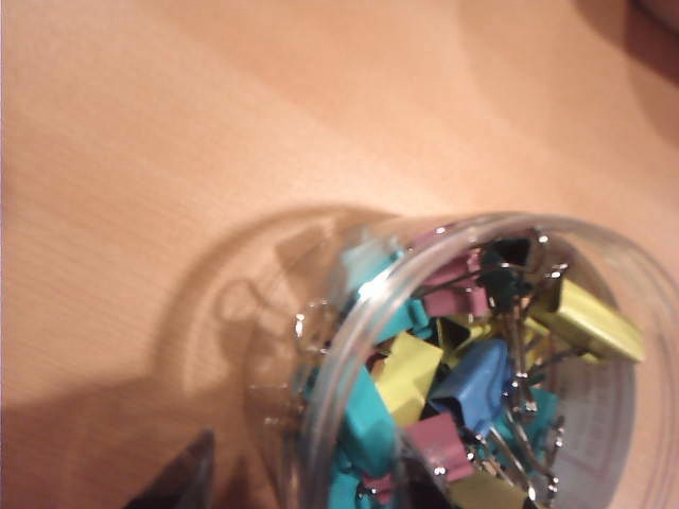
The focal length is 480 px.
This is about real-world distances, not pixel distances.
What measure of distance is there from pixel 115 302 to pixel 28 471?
0.046 metres

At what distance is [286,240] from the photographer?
0.140m

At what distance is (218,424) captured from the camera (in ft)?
0.444

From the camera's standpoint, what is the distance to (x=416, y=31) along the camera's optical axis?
15.2 cm

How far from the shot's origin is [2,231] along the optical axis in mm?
115

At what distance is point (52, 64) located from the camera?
11.7 cm

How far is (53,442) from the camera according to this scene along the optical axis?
0.121m

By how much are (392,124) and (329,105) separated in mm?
21

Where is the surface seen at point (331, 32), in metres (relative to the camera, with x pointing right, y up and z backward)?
(-0.005, 0.066, -0.142)

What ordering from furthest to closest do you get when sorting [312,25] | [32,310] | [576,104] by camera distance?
[576,104] > [312,25] > [32,310]

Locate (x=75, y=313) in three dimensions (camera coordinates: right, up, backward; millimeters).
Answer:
(-68, -14, -121)

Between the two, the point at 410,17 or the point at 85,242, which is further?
the point at 410,17

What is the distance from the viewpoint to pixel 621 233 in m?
0.186

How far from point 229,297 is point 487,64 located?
0.113 m

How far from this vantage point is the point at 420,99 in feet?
0.504

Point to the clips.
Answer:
[456,393]

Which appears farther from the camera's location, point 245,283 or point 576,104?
point 576,104

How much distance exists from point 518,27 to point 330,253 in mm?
103
